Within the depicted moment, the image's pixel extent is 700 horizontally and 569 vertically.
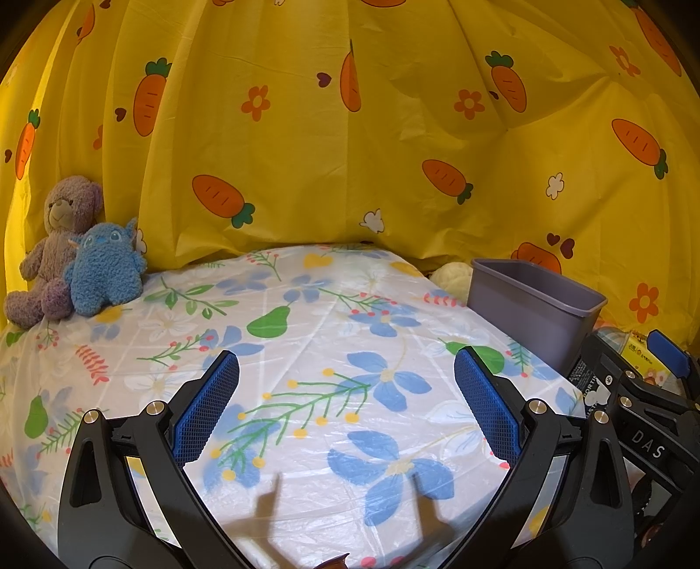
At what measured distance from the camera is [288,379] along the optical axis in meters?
0.27

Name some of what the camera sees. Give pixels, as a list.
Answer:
- clear plastic floral cover [306, 350]

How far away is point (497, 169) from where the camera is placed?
608 mm

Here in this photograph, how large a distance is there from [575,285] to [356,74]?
23.54 inches

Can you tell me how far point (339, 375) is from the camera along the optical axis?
0.920ft

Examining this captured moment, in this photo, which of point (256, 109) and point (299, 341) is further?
point (256, 109)

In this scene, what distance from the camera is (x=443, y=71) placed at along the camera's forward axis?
0.46 metres

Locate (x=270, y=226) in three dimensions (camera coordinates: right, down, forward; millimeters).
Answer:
(-172, -119, 575)

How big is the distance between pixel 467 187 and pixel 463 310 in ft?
1.32

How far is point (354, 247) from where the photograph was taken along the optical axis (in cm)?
61.4

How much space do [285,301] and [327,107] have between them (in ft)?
1.18

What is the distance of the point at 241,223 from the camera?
0.57m

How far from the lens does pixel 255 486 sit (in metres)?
0.15

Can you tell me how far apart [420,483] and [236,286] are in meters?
0.43

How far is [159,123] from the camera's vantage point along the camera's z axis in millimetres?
331

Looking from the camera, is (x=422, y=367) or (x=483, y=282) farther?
(x=483, y=282)

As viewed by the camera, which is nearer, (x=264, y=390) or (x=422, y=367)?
(x=264, y=390)

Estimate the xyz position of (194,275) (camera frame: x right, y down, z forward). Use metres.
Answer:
(-0.311, -0.007, 0.483)
